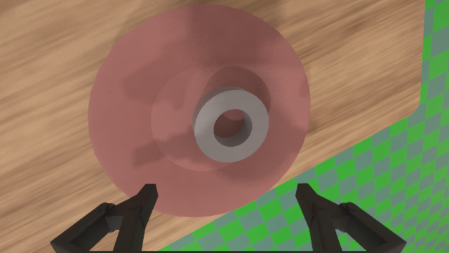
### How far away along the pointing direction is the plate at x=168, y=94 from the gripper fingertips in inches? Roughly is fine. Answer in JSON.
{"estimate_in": 2}

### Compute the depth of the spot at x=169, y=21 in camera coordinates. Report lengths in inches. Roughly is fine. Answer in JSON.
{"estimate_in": 5}

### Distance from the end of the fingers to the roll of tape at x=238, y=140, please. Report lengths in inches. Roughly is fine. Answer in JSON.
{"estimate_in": 2}

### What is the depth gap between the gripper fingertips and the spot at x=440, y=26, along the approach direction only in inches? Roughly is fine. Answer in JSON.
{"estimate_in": 5}

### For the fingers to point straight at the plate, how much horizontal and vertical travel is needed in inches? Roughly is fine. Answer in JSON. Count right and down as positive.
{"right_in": -2, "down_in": -2}

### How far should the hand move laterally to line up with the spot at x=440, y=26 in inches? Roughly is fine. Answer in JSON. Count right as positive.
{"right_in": 9}

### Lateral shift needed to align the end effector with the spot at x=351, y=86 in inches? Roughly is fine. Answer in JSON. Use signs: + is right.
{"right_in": 5}

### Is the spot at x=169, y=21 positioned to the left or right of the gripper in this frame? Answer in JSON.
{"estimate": "left"}

